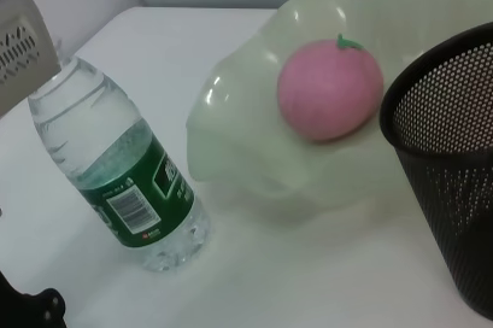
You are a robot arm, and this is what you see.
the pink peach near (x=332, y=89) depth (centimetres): 44.5
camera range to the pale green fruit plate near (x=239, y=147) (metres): 0.490
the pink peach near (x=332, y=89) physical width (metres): 0.065
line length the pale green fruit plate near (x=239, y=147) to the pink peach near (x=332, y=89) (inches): 2.9
